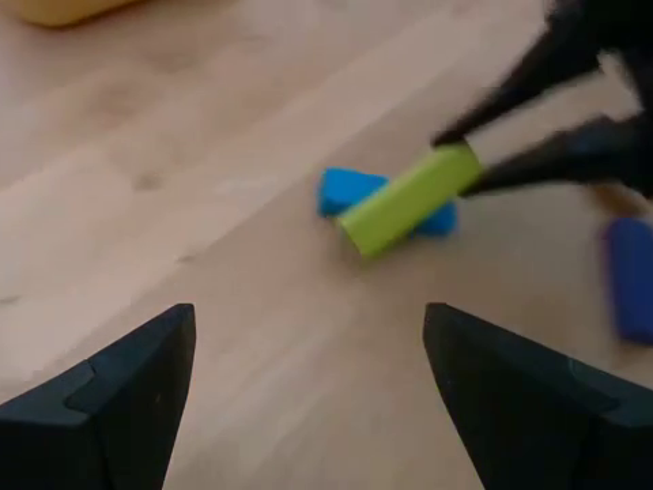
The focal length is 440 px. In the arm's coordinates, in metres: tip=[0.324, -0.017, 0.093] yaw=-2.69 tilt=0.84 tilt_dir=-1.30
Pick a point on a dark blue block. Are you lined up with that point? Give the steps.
Dark blue block: pixel (637, 281)
Going straight down, the gripper lands at: (242, 396)
Error right in the picture ≈ 0.224 m
Error up in the picture ≈ 0.065 m
Picture right, in the arm's axes = (cos(yaw), sin(yaw)) = (cos(-2.69), sin(-2.69)) = (-0.900, -0.436)
Picture up, in the arm's axes = (-sin(yaw), cos(yaw)) = (0.436, -0.900)
Move = error right × picture right + error up × picture up = 0.224 × (-0.900, -0.436) + 0.065 × (0.436, -0.900) = (-0.173, -0.156) m
Goal = tip + move = (0.324, -0.017) + (-0.173, -0.156) = (0.151, -0.173) m
Length of the move = √((-0.173)² + (-0.156)²) = 0.233 m
Lined up (within 0.02 m)? 0.233 ≥ 0.02, so no
